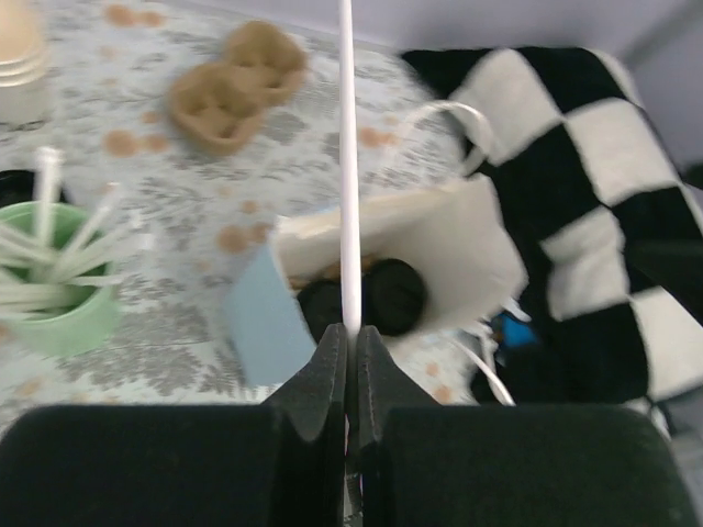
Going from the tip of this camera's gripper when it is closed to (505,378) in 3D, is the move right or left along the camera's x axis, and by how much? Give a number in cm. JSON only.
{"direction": "right", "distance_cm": 21.3}

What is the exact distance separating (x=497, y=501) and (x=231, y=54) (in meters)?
0.68

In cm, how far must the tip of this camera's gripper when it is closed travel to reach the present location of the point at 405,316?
38.6

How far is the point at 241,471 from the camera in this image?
0.03 meters

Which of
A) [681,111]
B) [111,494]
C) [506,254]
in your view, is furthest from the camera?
[681,111]

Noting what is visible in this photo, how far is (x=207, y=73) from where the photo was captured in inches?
23.60

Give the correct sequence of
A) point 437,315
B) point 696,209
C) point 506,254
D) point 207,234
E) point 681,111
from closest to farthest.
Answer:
point 506,254, point 437,315, point 207,234, point 696,209, point 681,111

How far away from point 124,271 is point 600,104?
0.70m

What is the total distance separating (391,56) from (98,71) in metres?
0.47

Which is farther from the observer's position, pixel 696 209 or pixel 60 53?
pixel 696 209

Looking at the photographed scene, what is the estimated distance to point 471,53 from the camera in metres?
0.76

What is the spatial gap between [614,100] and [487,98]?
0.624 ft

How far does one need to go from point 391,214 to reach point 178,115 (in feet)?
0.96

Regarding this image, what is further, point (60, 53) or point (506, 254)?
point (60, 53)

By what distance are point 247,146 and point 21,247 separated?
0.34 meters

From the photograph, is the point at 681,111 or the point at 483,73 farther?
the point at 681,111

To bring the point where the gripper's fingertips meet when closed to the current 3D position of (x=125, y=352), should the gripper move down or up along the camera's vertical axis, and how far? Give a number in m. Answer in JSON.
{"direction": "down", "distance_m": 0.079}

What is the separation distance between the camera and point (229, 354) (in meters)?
0.57

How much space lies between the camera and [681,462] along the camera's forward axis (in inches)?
31.03

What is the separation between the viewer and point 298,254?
1.486 ft

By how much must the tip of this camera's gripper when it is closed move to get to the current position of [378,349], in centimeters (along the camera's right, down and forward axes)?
(0.5, 0.1, -3.1)

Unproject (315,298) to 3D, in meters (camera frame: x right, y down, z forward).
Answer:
(-0.035, 0.034, 0.467)

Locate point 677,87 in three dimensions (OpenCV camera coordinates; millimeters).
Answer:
(617, -334, 873)

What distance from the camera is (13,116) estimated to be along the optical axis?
0.51 metres

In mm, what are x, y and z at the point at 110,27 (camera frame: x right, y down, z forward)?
(-327, -319, 646)

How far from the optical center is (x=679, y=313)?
25.60 inches

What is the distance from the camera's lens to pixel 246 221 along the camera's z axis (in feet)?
2.07
